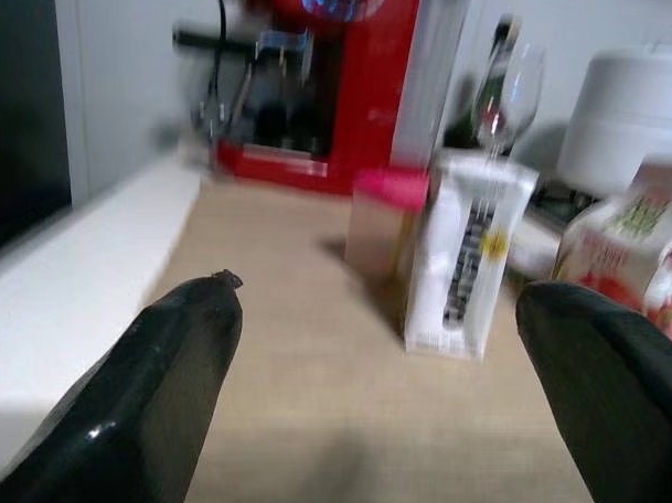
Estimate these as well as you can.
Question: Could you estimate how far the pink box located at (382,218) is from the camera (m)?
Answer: approximately 0.30 m

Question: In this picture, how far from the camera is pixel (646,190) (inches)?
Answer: approximately 10 in

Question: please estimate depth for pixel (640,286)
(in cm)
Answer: approximately 22 cm

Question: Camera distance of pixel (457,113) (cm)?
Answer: approximately 69 cm

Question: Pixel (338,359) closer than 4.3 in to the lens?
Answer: nope

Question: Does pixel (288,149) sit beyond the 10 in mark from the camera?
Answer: yep

